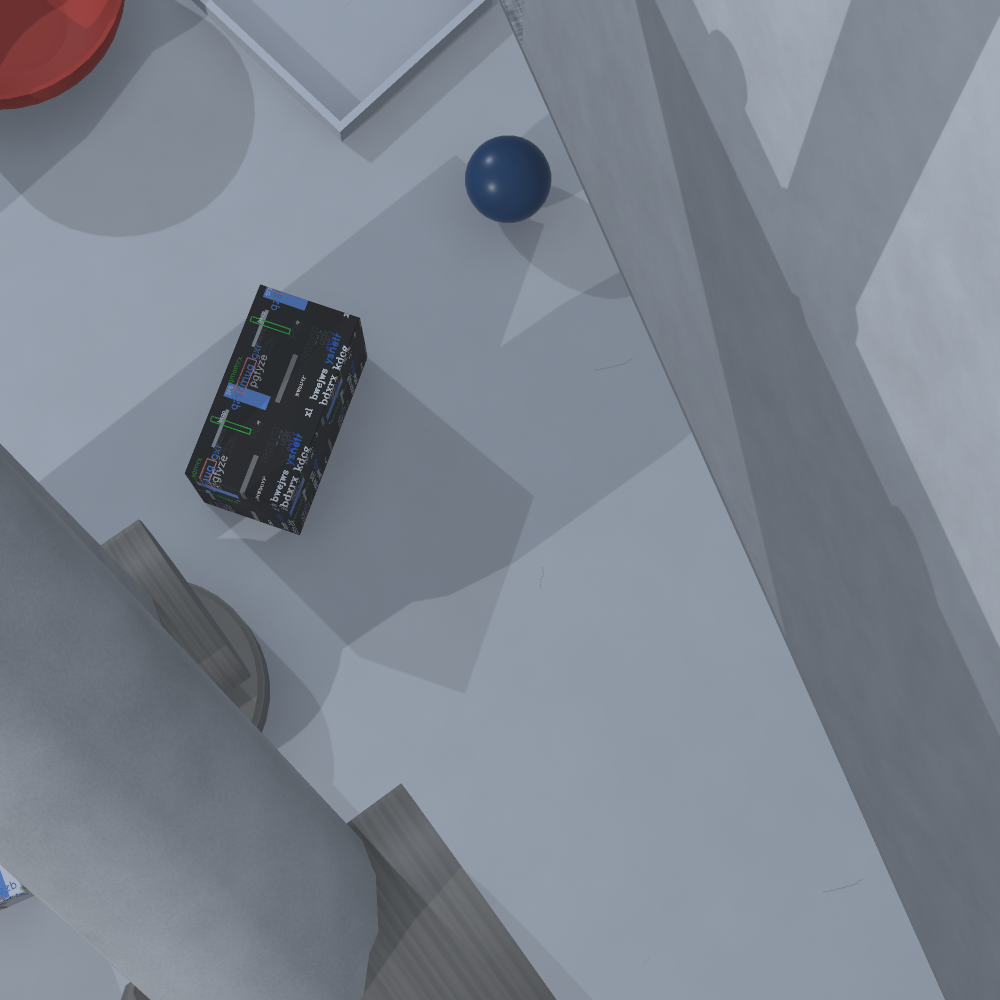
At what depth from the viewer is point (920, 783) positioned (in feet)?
4.900

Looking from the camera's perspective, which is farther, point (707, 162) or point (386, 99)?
point (707, 162)

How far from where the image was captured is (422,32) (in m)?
1.181

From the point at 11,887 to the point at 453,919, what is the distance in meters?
0.552

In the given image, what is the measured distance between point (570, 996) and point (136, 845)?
0.612 m

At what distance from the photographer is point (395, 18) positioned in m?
1.183

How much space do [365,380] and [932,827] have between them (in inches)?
27.77

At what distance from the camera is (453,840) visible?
1.061 metres

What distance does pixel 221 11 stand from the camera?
1168 millimetres

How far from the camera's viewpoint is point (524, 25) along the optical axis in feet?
6.116

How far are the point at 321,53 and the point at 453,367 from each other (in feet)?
0.789

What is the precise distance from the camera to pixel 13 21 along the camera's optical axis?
117.7 centimetres

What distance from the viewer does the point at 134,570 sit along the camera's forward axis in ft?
2.902

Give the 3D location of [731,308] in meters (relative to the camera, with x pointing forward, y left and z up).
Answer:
(1.501, -0.201, 0.167)

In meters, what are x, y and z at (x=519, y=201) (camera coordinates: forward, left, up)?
(1.109, -0.013, 0.192)

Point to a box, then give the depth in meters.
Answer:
(278, 409), 1.039 meters

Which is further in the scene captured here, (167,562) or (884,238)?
(884,238)

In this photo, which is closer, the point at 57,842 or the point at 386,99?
the point at 57,842
